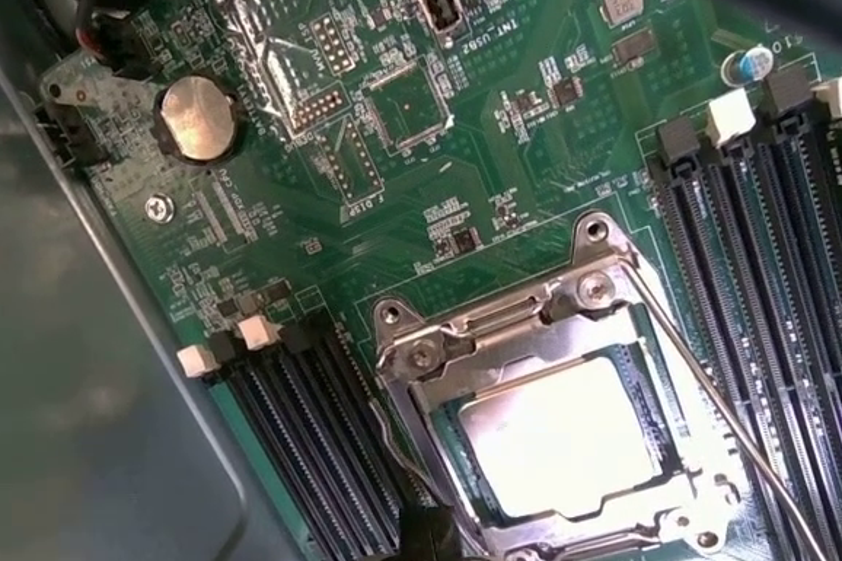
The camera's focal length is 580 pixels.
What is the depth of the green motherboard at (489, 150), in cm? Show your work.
Physical size ≈ 16.2 cm
Edges: (171, 326), (739, 13)
Size in pixels = √((739 − 171)² + (326 − 13)²) = 649 px
Distance from the camera = focal length × physical size ÷ size in pixels = 580 × 16.2 ÷ 649 = 14.5 cm
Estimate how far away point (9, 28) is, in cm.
15.2
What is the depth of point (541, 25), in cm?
12.8
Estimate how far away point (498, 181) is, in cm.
14.1
